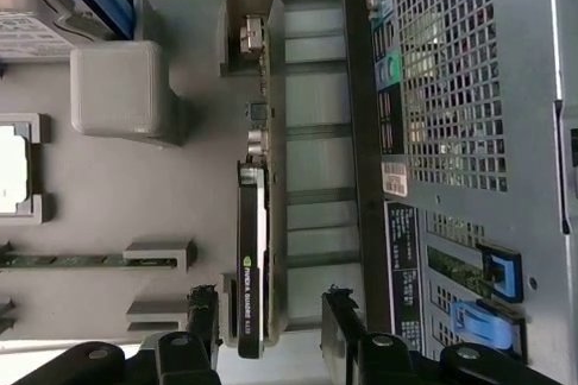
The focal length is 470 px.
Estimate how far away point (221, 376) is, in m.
0.295
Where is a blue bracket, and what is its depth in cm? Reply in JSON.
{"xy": [472, 321], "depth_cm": 16.3}
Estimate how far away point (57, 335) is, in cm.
28.4
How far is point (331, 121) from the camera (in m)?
0.291
